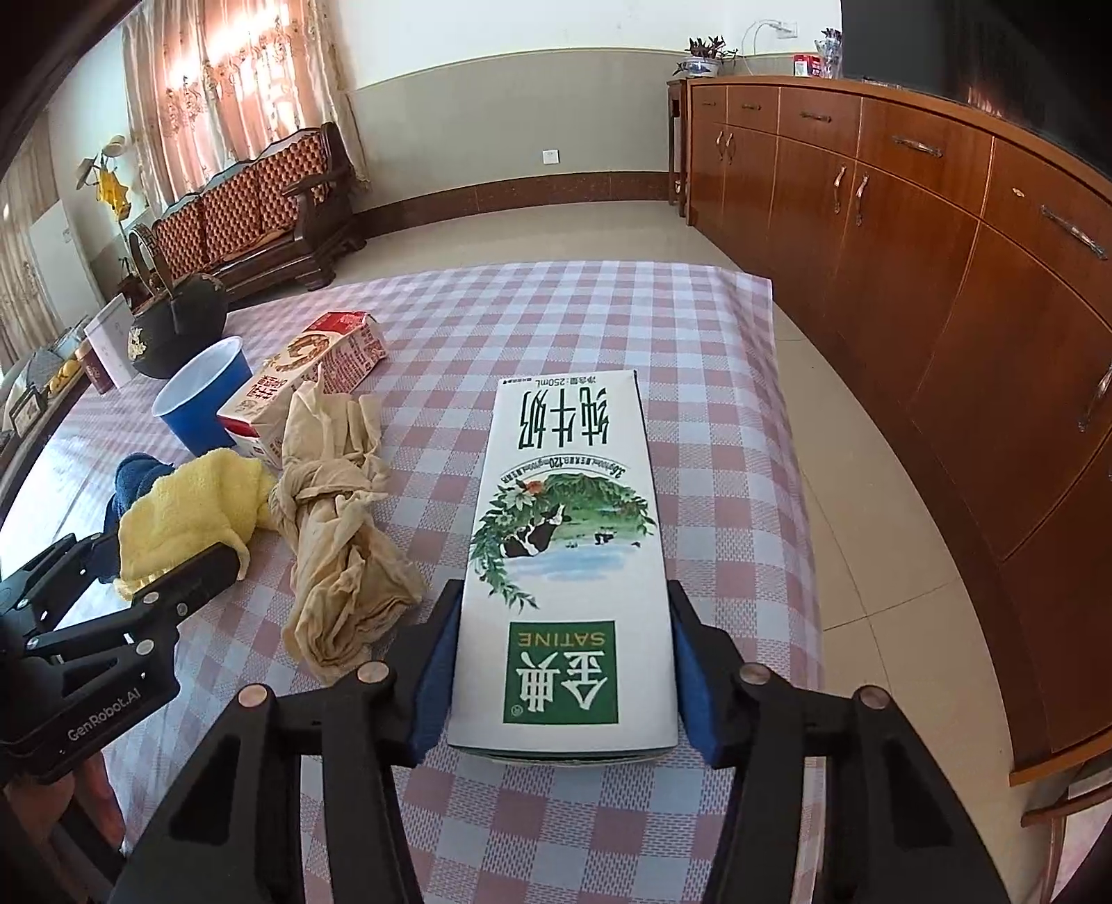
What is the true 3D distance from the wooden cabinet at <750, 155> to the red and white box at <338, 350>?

1490 mm

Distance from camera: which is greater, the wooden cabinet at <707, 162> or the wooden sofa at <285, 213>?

The wooden sofa

